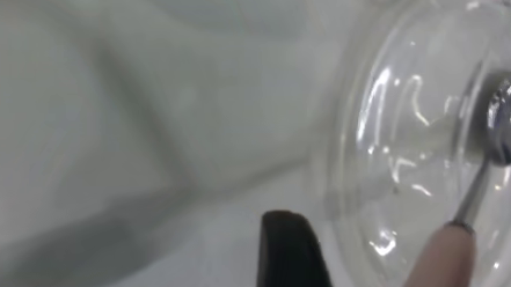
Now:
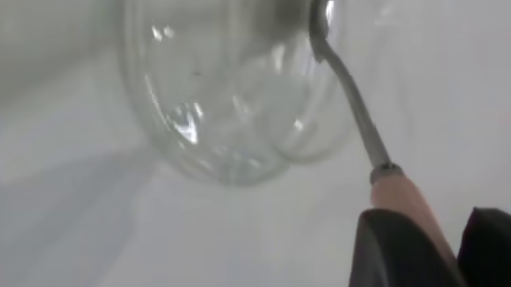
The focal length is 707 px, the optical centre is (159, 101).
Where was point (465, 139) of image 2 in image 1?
out of view
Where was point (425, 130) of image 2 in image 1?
out of view
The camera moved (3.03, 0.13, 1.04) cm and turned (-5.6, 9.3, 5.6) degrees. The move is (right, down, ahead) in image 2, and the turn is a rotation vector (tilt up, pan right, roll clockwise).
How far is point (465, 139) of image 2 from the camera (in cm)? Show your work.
Same point in image 1: out of view, so can't triangulate
Depth ~ 33.2 cm
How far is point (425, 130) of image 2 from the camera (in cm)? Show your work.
Same point in image 1: out of view, so can't triangulate
Depth ~ 29.9 cm
